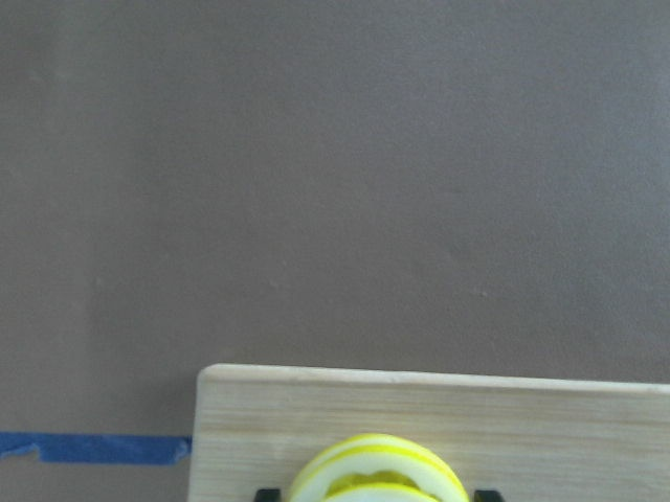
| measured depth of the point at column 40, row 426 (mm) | 178 |
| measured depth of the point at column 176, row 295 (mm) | 183 |
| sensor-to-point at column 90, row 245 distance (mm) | 187 |
